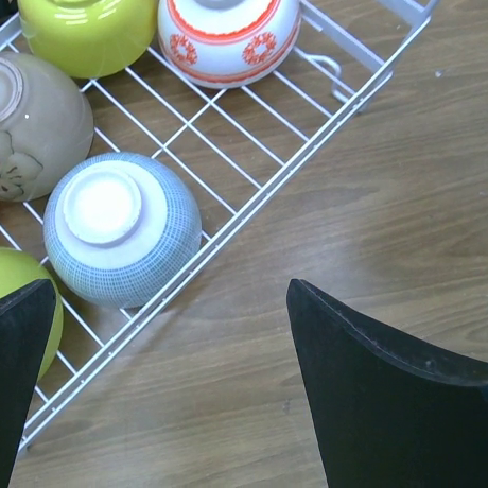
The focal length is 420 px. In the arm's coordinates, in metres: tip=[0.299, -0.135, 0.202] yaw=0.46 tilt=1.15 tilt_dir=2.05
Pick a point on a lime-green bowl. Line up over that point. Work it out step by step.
Lime-green bowl: pixel (91, 27)
Where the gripper would land: (193, 325)
Error right in the picture: about -0.067 m
Error up in the picture: about 0.205 m
Picture right, in the arm's axes = (cos(yaw), sin(yaw)) = (cos(0.46), sin(0.46)) = (0.896, 0.444)
Picture up, in the arm's axes = (-sin(yaw), cos(yaw)) = (-0.444, 0.896)
Move = error right * picture right + error up * picture up = -0.067 * (0.896, 0.444) + 0.205 * (-0.444, 0.896) = (-0.151, 0.154) m
Goal = tip + move = (0.299, -0.135) + (-0.151, 0.154) = (0.148, 0.019) m
Distance to move = sqrt((-0.151)^2 + 0.154^2) = 0.216 m
Lined up already (within 0.02 m)? 0.216 >= 0.02, so no
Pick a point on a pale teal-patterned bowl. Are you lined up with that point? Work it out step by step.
Pale teal-patterned bowl: pixel (122, 220)
Where the gripper would land: (193, 325)
Error right in the picture: about -0.036 m
Error up in the picture: about 0.055 m
Picture right, in the arm's axes = (cos(yaw), sin(yaw)) = (cos(0.46), sin(0.46)) = (0.896, 0.444)
Picture up, in the arm's axes = (-sin(yaw), cos(yaw)) = (-0.444, 0.896)
Move = error right * picture right + error up * picture up = -0.036 * (0.896, 0.444) + 0.055 * (-0.444, 0.896) = (-0.057, 0.033) m
Goal = tip + move = (0.299, -0.135) + (-0.057, 0.033) = (0.242, -0.102) m
Distance to move = sqrt((-0.057)^2 + 0.033^2) = 0.066 m
Lined up (within 0.02 m)? 0.066 >= 0.02, so no
